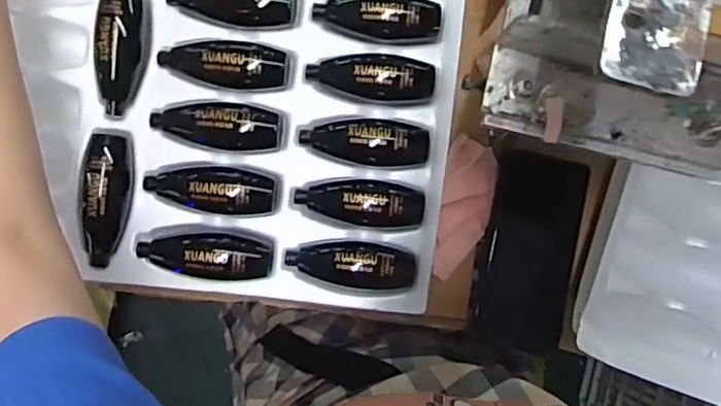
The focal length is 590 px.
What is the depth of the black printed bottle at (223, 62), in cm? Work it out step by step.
Edge pixels: (156, 59), (289, 69)
Actual size: about 10.3 cm
Size in pixels = sqrt((289 - 156)^2 + (69 - 59)^2) = 133 px
Depth = focal length * actual size / size in pixels = 590 * 10.3 / 133 = 45.7 cm
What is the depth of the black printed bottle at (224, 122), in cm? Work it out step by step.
Edge pixels: (149, 119), (283, 132)
Actual size: about 10.4 cm
Size in pixels = sqrt((283 - 149)^2 + (132 - 119)^2) = 135 px
Depth = focal length * actual size / size in pixels = 590 * 10.4 / 135 = 45.5 cm
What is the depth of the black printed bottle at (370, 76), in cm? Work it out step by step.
Edge pixels: (305, 70), (434, 85)
Actual size: about 10.2 cm
Size in pixels = sqrt((434 - 305)^2 + (85 - 70)^2) = 130 px
Depth = focal length * actual size / size in pixels = 590 * 10.2 / 130 = 46.3 cm
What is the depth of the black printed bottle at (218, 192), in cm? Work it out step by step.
Edge pixels: (142, 182), (278, 195)
Actual size: about 10.5 cm
Size in pixels = sqrt((278 - 142)^2 + (195 - 182)^2) = 137 px
Depth = focal length * actual size / size in pixels = 590 * 10.5 / 137 = 45.2 cm
